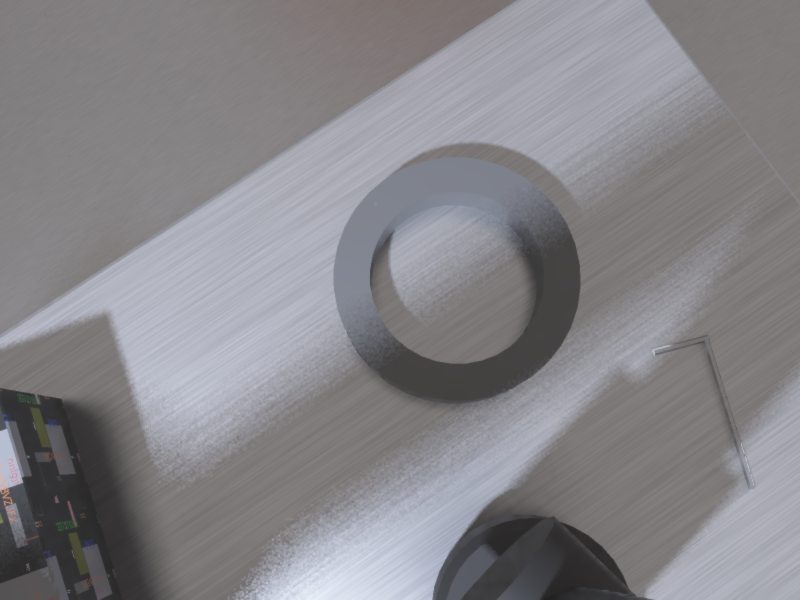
Are the camera and point (x=365, y=462) less than 0.26 metres apart? (Y/N)
N.
Checking: how far is point (x=37, y=16) from my camera right now (metres)?
Depth: 1.299 metres.
Tell me the distance between the camera and point (x=16, y=473). In metres, please.
0.379 metres from the camera.
How far back from the lens is the hex key at (x=722, y=395) (metres)?
0.457 metres or so.
I'd like the distance from the camera to point (x=546, y=361). In metres, please.
Somewhere near 0.437 metres.
